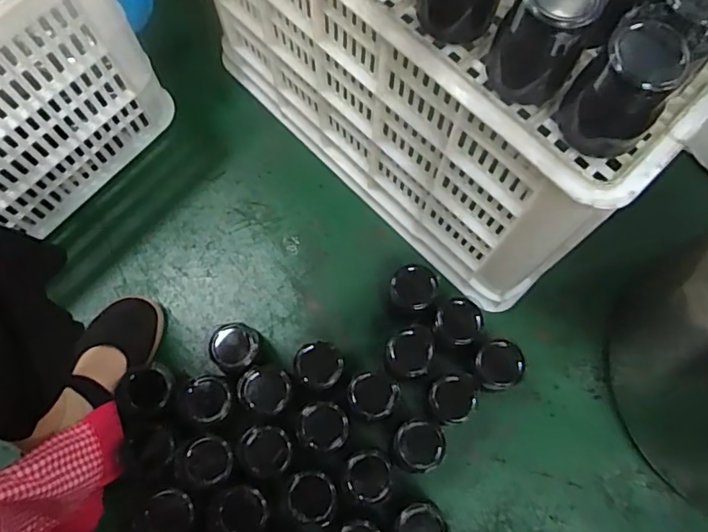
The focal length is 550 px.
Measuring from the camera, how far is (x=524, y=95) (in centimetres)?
46.1

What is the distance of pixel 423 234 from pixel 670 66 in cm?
41.2

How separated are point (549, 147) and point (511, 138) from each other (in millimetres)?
32

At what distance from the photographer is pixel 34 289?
52.3cm

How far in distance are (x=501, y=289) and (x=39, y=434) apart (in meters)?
0.573

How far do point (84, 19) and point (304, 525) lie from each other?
2.032 feet

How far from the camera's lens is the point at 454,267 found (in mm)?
748

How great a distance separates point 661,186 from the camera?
869 mm

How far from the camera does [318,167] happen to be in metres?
0.827

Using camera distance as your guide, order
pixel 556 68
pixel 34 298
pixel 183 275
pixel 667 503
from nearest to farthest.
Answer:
pixel 556 68, pixel 34 298, pixel 667 503, pixel 183 275

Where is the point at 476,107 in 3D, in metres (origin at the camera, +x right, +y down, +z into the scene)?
(0.105, -0.136, 0.470)

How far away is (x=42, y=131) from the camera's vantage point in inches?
26.87

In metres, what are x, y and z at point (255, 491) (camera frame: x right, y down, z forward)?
(-0.114, 0.262, 0.640)

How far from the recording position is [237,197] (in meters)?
0.821

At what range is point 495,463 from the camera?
69.5 centimetres

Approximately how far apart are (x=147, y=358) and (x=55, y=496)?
0.192m

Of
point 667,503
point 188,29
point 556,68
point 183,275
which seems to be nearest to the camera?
point 556,68

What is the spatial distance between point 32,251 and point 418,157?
1.337ft

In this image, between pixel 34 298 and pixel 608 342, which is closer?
pixel 34 298

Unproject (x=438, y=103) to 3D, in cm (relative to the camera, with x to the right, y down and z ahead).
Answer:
(8.0, -15.4, 51.7)

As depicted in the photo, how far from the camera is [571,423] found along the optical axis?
713mm

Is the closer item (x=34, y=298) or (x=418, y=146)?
(x=34, y=298)
